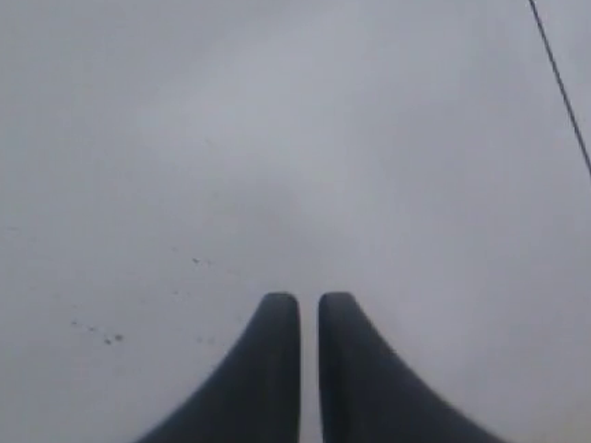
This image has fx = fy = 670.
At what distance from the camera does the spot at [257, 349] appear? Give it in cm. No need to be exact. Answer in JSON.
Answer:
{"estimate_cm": 10}
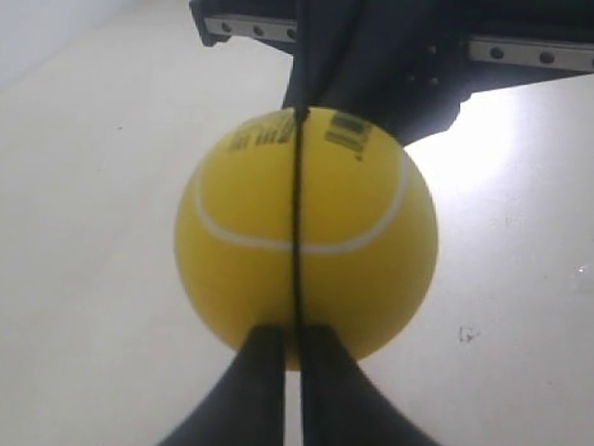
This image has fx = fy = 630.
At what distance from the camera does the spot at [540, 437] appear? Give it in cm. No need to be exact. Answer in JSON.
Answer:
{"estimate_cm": 28}
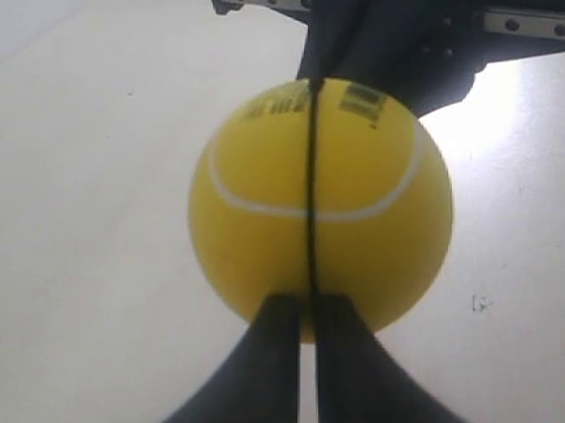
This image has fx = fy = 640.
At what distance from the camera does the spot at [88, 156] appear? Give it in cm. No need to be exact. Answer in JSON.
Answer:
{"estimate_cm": 49}
